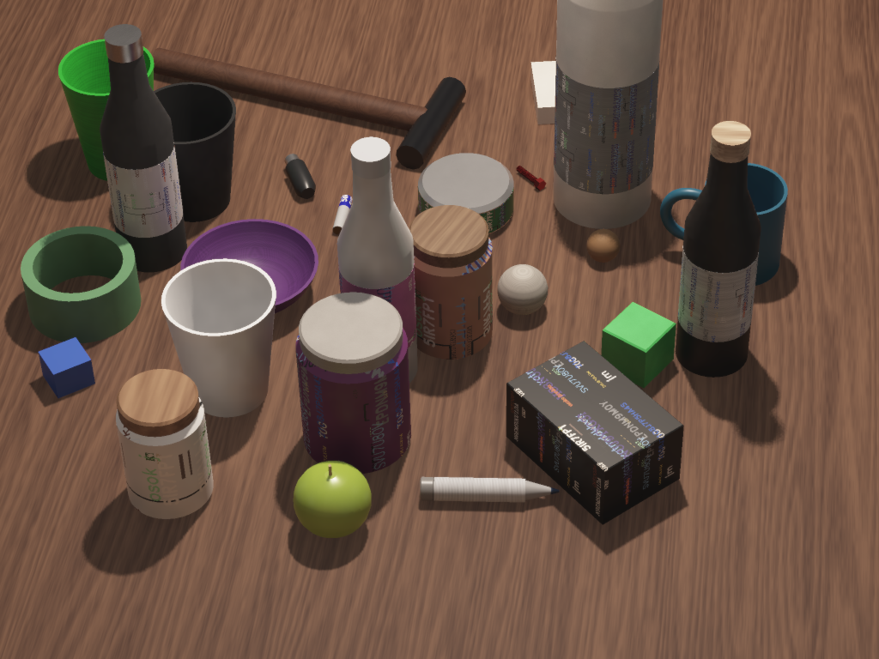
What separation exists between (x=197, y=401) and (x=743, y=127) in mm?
464

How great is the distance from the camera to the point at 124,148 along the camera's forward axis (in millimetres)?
1842

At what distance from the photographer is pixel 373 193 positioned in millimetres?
1695

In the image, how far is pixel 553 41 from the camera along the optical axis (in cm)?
217.2

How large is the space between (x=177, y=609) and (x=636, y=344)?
1.405 ft

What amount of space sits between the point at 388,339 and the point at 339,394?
0.184 feet

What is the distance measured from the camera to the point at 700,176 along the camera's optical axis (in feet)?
6.618

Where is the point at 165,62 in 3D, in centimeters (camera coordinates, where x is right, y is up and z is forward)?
(-26.2, 25.6, 212.4)

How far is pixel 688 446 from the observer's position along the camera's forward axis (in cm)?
177.0

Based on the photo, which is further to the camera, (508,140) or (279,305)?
(508,140)

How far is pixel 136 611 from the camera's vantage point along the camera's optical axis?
1.657 meters

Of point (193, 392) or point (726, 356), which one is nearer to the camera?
point (193, 392)

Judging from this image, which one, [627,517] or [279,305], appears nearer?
[627,517]

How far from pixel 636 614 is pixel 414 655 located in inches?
6.63

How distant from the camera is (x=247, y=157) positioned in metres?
2.049

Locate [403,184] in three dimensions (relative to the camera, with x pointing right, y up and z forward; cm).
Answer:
(-3.3, 13.2, 201.7)

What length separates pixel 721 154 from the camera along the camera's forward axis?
1.689 m
